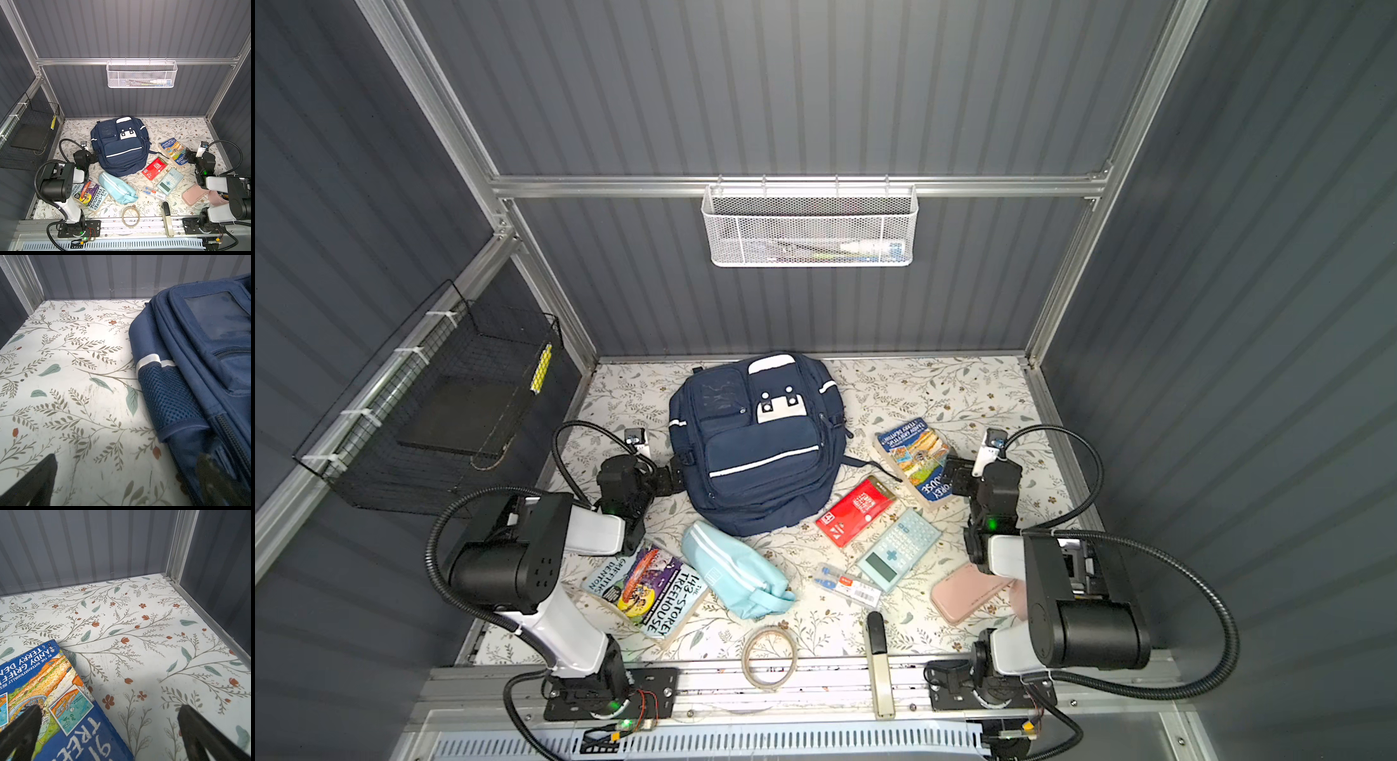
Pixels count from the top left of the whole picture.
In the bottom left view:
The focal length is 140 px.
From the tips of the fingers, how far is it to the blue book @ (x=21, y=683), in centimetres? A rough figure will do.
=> 15 cm away.
